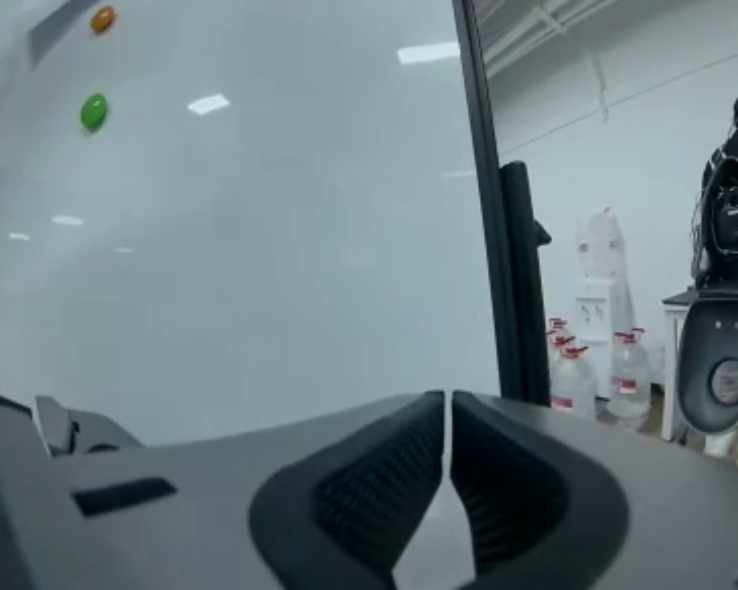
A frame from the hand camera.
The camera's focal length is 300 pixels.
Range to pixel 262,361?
It's roughly 233 mm from the lens.
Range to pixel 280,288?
It's roughly 229 mm from the lens.
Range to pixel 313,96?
It's roughly 219 mm from the lens.
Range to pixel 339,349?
It's roughly 233 mm from the lens.
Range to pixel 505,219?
It's roughly 224 mm from the lens.
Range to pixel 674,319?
It's roughly 1072 mm from the lens.
